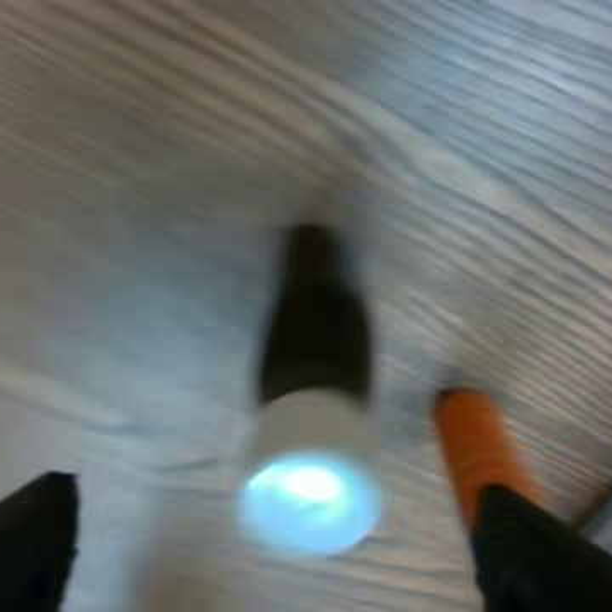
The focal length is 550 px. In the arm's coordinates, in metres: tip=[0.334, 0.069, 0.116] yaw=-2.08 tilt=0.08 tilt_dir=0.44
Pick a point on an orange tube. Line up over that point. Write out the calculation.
Orange tube: at (485, 464)
Spot straight below the gripper: (274, 451)
Offset right in the image: about 0.068 m
Offset up in the image: about -0.054 m
Image right, in the arm's axes = (cos(yaw), sin(yaw)) = (cos(-2.08), sin(-2.08)) = (-0.487, -0.873)
Image up, in the arm's axes = (-sin(yaw), cos(yaw)) = (0.873, -0.487)
Move = offset right * image right + offset up * image up = 0.068 * (-0.487, -0.873) + (-0.054) * (0.873, -0.487) = (-0.080, -0.033) m
Goal = tip + move = (0.334, 0.069) + (-0.080, -0.033) = (0.254, 0.036) m
Distance to move = sqrt((-0.080)^2 + (-0.033)^2) = 0.087 m
Already lined up (within 0.02 m)? 0.087 >= 0.02, so no
